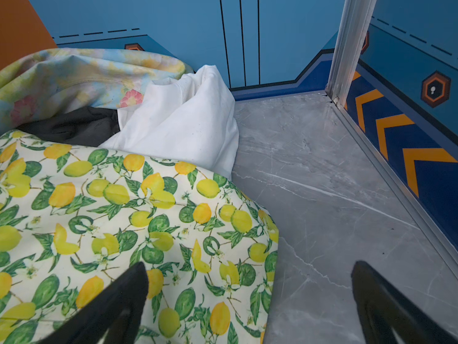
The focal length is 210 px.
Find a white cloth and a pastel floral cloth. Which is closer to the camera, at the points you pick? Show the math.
White cloth: pixel (181, 126), depth: about 26.3 cm
Pastel floral cloth: pixel (55, 80), depth: about 32.4 cm
Comparison: 26.3 < 32.4
Answer: white cloth
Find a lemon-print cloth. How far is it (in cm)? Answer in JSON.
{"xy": [68, 212], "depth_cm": 19.6}
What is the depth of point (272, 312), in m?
0.22
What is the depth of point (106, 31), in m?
0.40
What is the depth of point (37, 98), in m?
0.31
